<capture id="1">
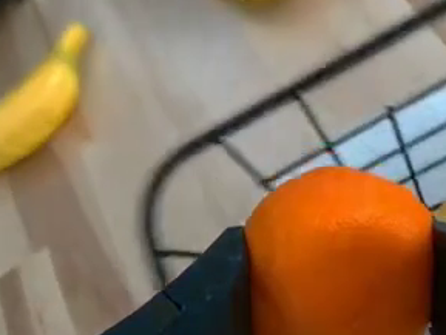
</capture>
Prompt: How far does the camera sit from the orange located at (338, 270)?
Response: 3.5 inches

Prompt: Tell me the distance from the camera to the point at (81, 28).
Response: 14.3 inches

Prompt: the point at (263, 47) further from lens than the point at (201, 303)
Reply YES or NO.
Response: YES

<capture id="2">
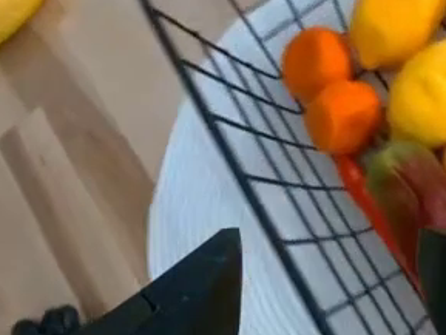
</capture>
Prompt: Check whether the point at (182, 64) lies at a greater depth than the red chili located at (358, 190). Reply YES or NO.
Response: NO

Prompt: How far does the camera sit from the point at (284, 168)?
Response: 12.1 inches

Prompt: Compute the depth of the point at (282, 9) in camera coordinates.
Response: 13.1 inches

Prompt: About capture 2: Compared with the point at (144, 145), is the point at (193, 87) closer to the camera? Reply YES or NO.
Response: YES

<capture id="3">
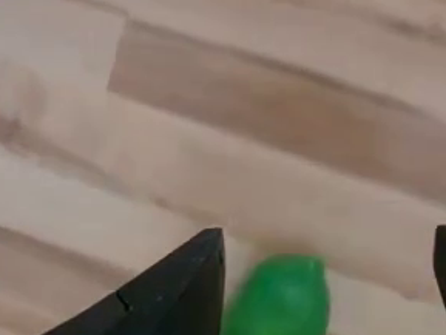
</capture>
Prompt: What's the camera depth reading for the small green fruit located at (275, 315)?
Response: 8.8 inches

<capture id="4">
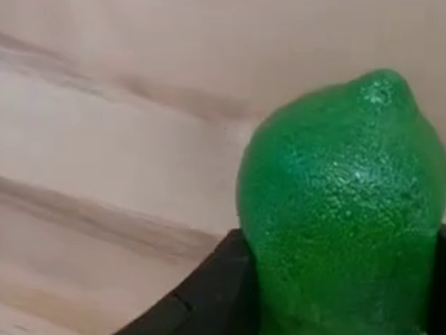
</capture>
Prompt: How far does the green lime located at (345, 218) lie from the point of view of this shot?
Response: 3.2 inches

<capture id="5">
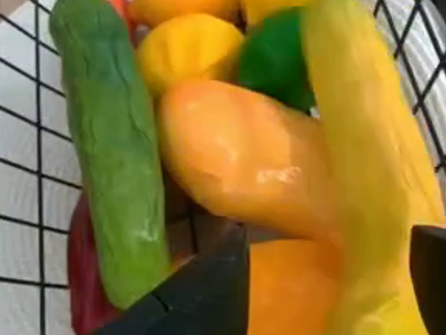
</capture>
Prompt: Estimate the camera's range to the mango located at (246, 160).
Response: 8.6 inches

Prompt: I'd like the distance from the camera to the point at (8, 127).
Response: 12.9 inches

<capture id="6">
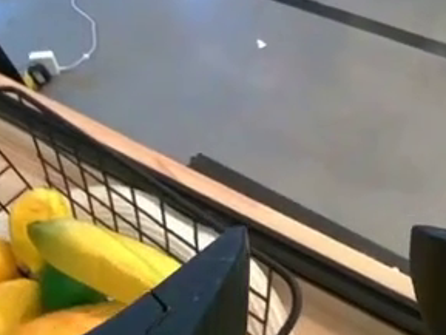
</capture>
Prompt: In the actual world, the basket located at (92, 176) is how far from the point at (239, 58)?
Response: 59.2 inches

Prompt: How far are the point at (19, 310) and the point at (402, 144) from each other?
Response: 55.8 inches

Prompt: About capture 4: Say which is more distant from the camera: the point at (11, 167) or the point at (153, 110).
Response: The point at (11, 167)

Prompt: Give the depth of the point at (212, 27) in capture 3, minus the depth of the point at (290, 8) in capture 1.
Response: -2.7 inches

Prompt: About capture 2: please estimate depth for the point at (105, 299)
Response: 13.2 inches

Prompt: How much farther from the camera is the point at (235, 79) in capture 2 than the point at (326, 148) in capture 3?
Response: 3.7 inches

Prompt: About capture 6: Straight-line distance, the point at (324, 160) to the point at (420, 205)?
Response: 12.8 inches

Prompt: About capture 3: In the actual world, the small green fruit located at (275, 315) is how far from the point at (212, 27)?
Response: 5.4 inches

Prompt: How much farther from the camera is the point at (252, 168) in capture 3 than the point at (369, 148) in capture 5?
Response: 2.5 inches

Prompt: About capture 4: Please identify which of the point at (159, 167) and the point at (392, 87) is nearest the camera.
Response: The point at (392, 87)

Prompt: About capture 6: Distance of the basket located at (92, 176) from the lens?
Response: 19.0 inches

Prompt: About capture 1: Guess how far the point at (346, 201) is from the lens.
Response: 3.6 inches

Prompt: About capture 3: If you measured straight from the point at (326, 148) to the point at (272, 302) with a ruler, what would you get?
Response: 3.0 inches

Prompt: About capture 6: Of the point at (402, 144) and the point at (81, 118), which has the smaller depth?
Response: The point at (81, 118)

